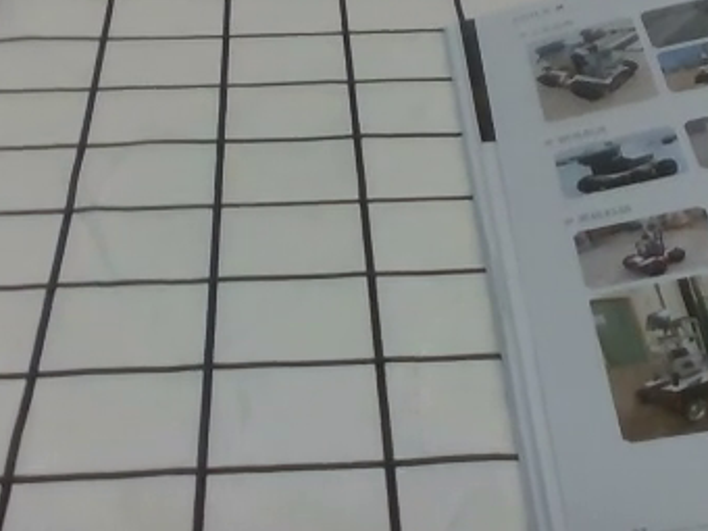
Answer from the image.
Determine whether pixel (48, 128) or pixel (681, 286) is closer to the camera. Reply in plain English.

When pixel (48, 128) and pixel (681, 286) are compared by distance to the camera, the closer is pixel (681, 286).

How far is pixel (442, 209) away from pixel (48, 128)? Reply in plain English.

Pixel (48, 128) lies at a distance from pixel (442, 209) of about 151 mm.

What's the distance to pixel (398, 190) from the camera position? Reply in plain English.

Looking through the camera, pixel (398, 190) is about 435 mm away.

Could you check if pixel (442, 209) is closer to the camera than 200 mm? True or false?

false

